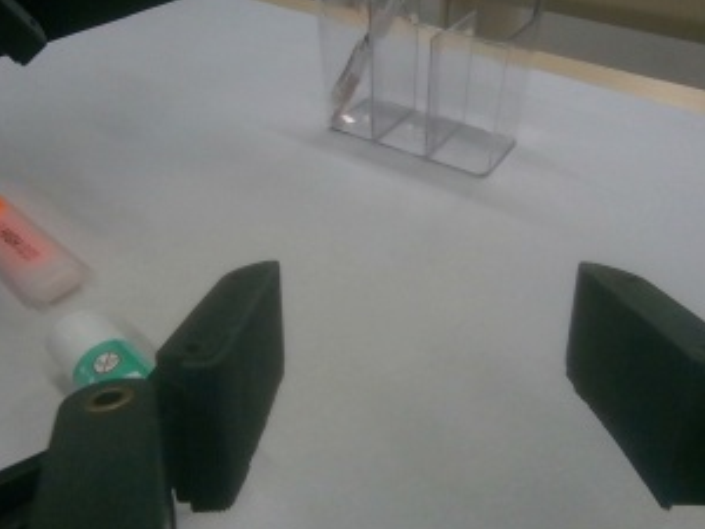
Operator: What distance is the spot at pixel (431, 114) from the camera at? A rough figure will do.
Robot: The camera is 31 centimetres from the spot at pixel (431, 114).
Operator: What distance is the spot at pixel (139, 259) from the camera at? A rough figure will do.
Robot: The camera is 28 centimetres from the spot at pixel (139, 259).
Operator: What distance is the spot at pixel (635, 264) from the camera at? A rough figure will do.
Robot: The camera is 26 centimetres from the spot at pixel (635, 264).
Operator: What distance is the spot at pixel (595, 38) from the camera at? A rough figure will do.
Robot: The camera is 214 centimetres from the spot at pixel (595, 38).
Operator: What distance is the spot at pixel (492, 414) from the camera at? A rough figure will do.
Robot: The camera is 21 centimetres from the spot at pixel (492, 414).
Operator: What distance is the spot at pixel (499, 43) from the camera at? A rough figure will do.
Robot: The camera is 27 centimetres from the spot at pixel (499, 43).
